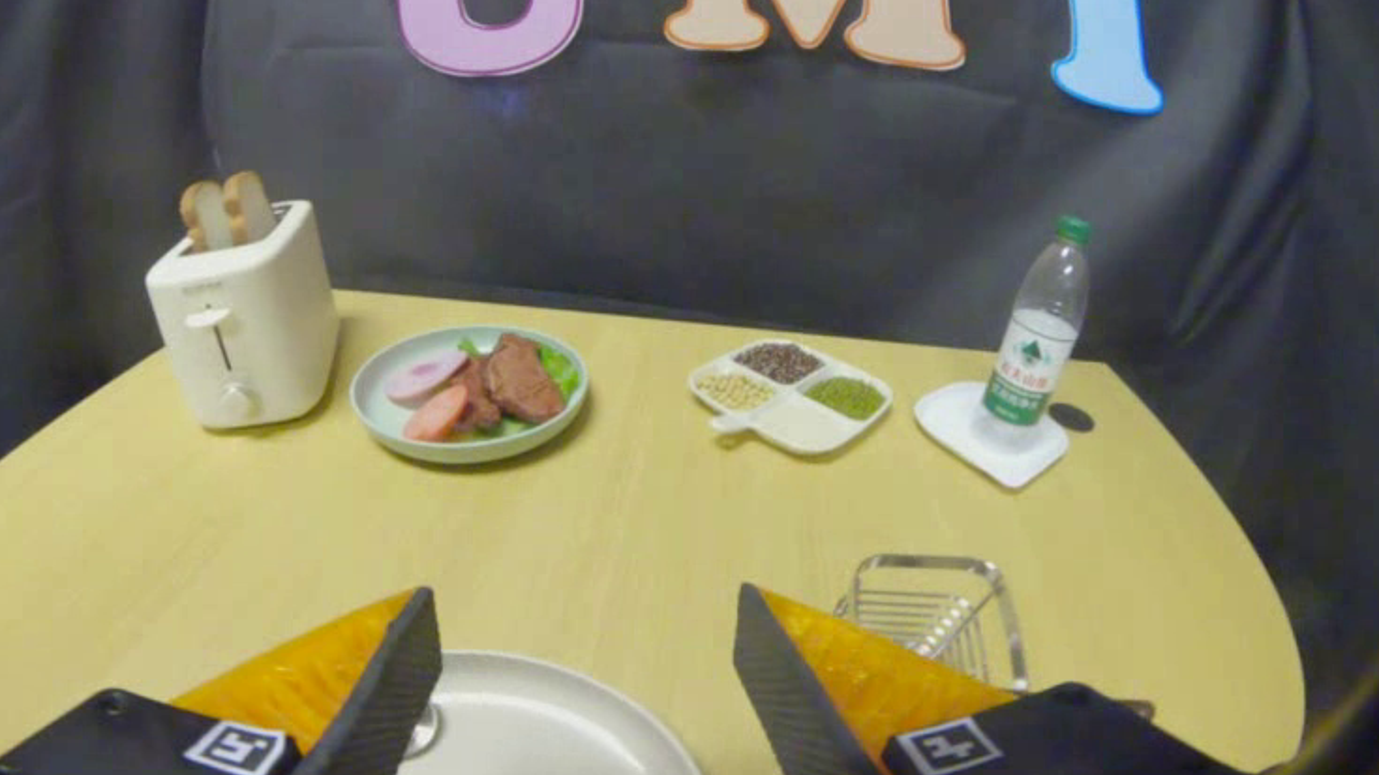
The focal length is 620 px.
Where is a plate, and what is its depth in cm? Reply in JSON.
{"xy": [454, 453], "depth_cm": 42.9}
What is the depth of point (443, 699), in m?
0.255
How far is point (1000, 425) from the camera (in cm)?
43.4
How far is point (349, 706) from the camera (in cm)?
8.2
